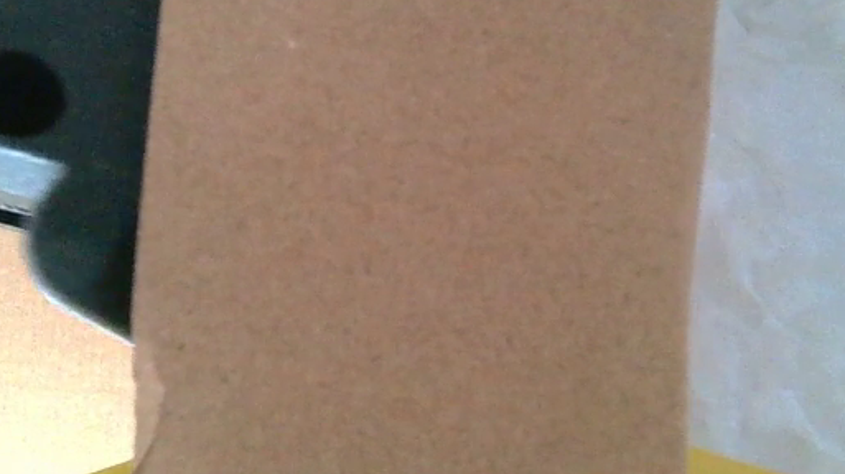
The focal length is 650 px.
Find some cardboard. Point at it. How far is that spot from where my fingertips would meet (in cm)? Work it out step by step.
Where the fingertips would meet: at (424, 450), depth: about 9.3 cm
Cardboard: at (425, 150), depth: about 4.7 cm
Ahead = object depth - fingertip depth = 4.7 - 9.3 = -4.6 cm
Right of the fingertips: about 0.0 cm
Down from the fingertips: about -3.9 cm
Distance = sqrt(ahead^2 + right^2 + down^2) = sqrt((-4.6)^2 + 0.0^2 + (-3.9)^2) = 6.0 cm
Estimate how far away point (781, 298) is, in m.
0.207
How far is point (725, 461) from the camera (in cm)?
7.6
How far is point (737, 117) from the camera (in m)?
0.220
